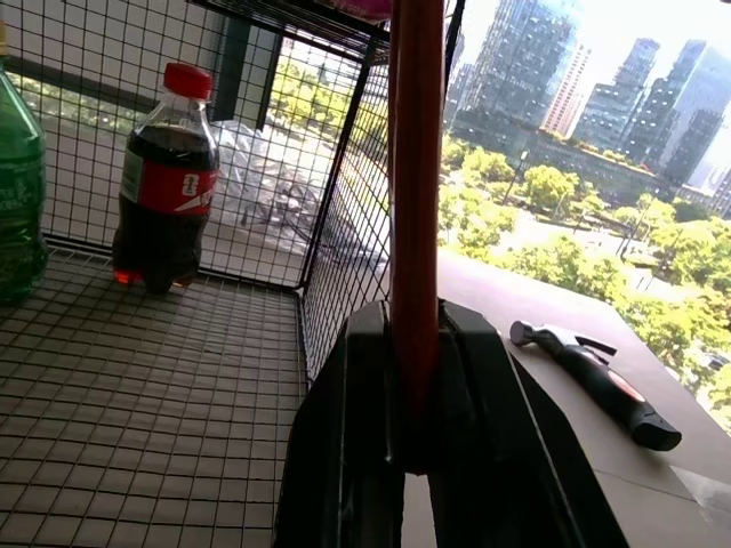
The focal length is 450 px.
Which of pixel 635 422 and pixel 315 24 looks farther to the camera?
pixel 635 422

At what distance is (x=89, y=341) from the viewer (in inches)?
10.50

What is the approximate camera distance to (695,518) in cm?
32.0

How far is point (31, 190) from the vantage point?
245 mm

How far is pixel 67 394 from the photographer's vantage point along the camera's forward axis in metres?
0.23

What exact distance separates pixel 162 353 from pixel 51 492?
104 millimetres

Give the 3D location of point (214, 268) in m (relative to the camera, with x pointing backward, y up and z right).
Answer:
(-0.377, 0.006, -0.123)

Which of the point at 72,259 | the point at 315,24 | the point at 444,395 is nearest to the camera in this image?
the point at 444,395

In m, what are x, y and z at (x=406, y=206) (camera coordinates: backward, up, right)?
(-0.065, 0.010, 0.007)

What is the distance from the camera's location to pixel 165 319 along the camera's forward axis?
0.31 m

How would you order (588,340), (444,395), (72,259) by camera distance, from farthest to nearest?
1. (588,340)
2. (72,259)
3. (444,395)

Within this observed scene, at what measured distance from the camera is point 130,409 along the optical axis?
0.23 m

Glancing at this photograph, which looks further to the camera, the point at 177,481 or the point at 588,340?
the point at 588,340

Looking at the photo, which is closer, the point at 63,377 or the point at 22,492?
the point at 22,492

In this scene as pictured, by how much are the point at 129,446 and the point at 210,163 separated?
0.18m

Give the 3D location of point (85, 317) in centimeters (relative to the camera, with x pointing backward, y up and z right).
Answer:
(-28.4, -2.7, -17.5)

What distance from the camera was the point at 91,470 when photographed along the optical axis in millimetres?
195

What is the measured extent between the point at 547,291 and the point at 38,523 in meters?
0.69

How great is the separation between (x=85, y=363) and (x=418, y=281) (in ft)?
0.82

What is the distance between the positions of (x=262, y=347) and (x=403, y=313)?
26.3cm

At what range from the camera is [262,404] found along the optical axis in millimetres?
265

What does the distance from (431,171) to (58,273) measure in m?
0.33

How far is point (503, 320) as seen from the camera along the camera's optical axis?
548mm
